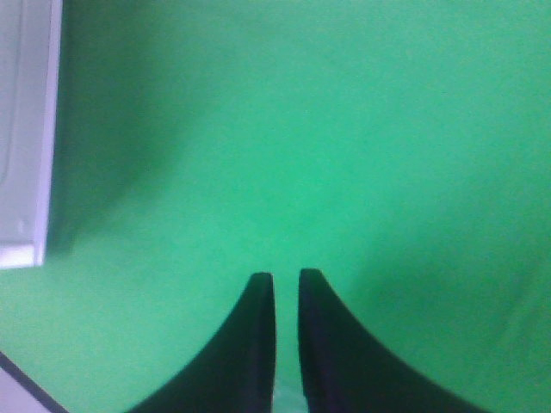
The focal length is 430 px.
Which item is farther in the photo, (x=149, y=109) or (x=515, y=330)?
(x=149, y=109)

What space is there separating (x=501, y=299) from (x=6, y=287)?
255 mm

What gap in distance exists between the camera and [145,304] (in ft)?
0.744

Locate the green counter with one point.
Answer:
[344, 129]

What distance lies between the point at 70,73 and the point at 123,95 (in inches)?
1.64

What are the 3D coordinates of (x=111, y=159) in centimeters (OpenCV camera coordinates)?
(-9.3, -1.8, 24.5)

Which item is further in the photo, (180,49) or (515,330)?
(180,49)

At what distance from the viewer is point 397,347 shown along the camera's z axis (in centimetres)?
19.8

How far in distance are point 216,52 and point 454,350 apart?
0.625ft

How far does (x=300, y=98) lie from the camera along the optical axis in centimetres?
22.2

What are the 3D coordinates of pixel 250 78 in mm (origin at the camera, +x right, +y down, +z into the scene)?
(-13, -60, 230)

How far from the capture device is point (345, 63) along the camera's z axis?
0.716 feet

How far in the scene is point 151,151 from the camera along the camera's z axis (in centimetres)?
23.7

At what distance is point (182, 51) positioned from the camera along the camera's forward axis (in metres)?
0.243

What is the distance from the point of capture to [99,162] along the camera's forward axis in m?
0.246

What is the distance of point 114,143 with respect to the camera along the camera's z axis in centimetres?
24.2

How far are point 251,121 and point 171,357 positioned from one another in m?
0.126
